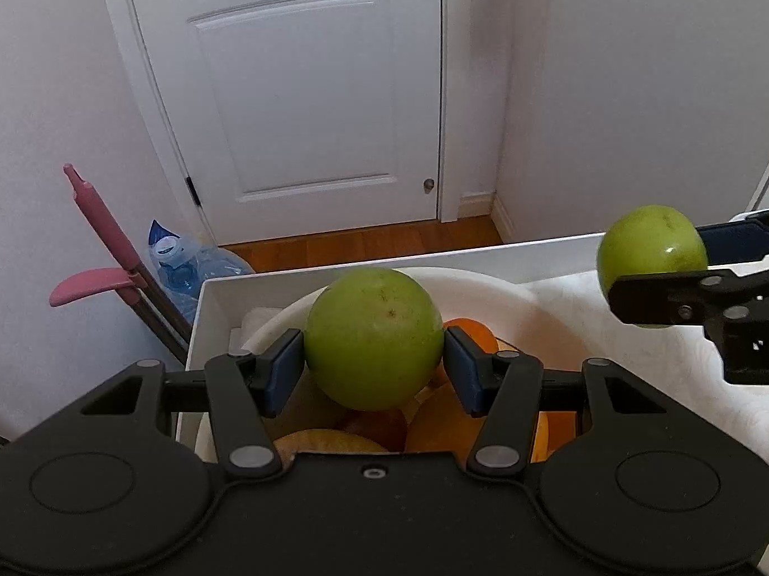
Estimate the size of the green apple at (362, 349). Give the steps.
Actual size: about 4.9 cm
Endpoints: (322, 390), (424, 288)
Size in the image = sqrt((424 - 322)^2 + (390 - 288)^2) = 144 px
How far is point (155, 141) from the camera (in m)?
1.04
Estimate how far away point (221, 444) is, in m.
0.06
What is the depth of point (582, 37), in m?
0.66
